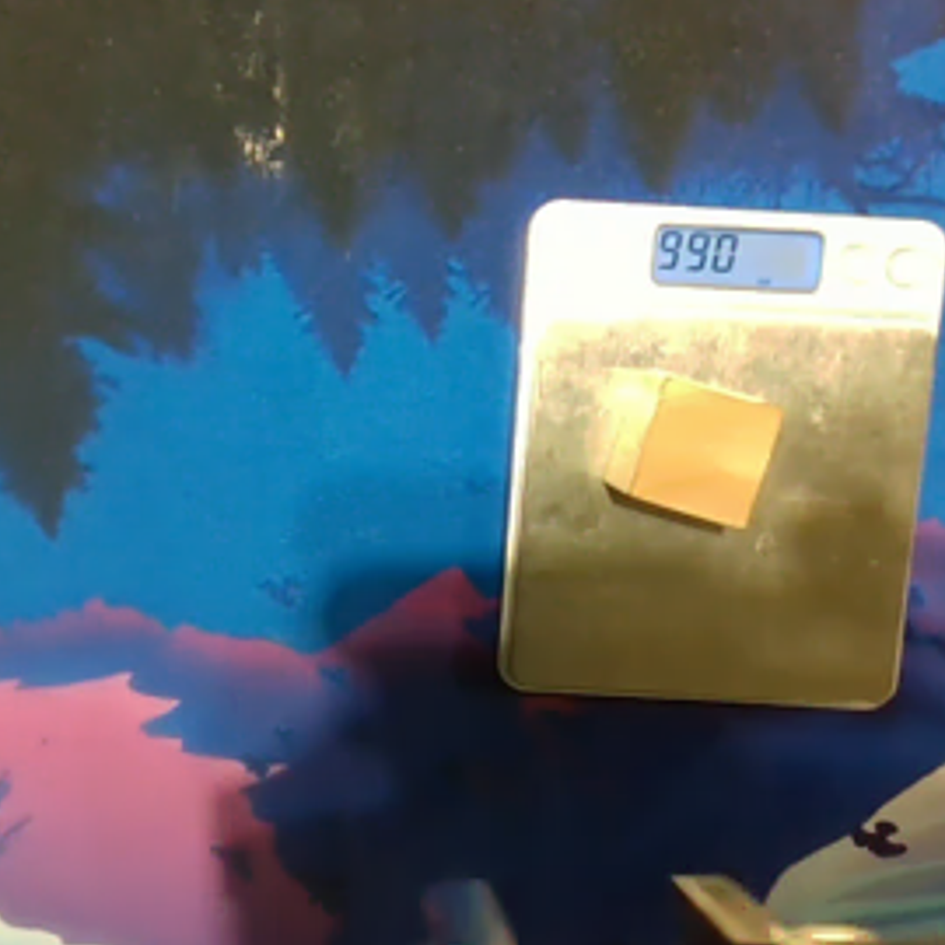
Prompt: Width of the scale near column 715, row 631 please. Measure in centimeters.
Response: Roughly 10.5 cm.

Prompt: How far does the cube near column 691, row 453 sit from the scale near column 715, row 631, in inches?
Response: It comes to 2.5 in.

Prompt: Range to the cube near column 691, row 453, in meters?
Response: Depth: 0.371 m.

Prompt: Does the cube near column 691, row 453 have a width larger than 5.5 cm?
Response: No

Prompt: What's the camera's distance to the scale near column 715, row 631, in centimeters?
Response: I'd say 41.5 cm.

